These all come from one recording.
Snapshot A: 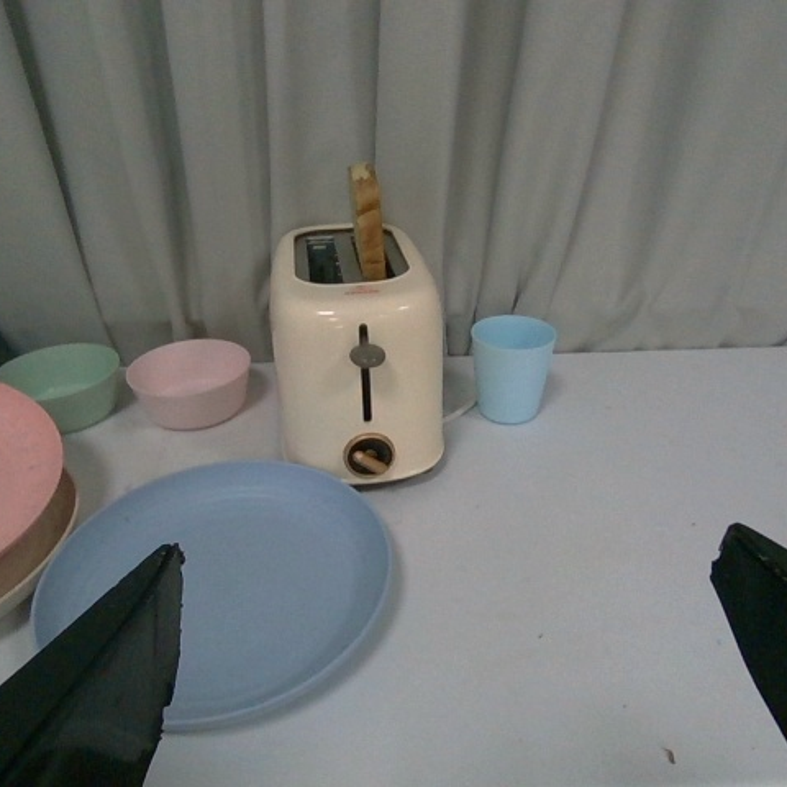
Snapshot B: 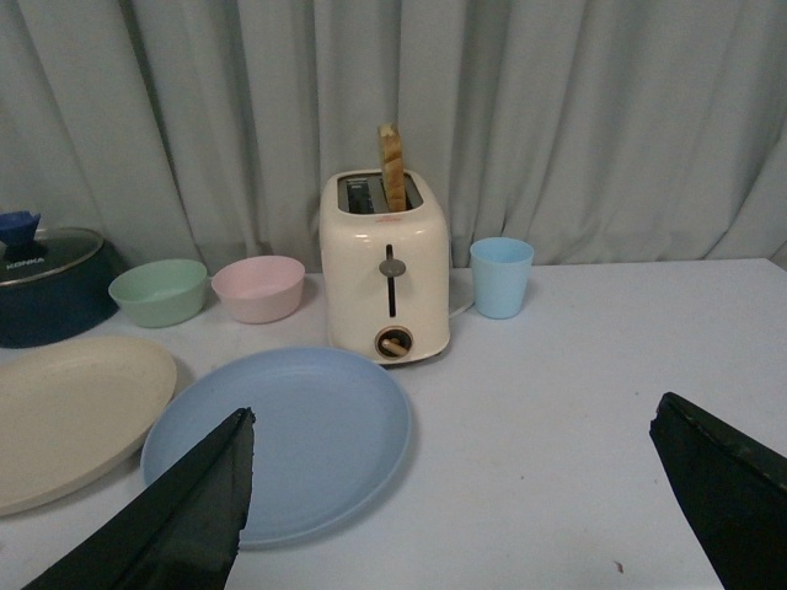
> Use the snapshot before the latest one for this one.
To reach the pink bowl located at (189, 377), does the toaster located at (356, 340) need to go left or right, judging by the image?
Left.
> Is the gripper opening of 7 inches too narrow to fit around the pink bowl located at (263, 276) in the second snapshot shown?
No.
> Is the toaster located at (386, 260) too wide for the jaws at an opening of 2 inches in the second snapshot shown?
Yes.
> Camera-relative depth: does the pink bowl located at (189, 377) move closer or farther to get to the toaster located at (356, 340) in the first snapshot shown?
Closer.
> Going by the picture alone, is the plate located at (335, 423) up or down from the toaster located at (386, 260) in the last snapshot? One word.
Down.
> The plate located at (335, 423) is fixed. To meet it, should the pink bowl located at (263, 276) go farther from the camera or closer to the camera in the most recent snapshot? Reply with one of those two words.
Closer.
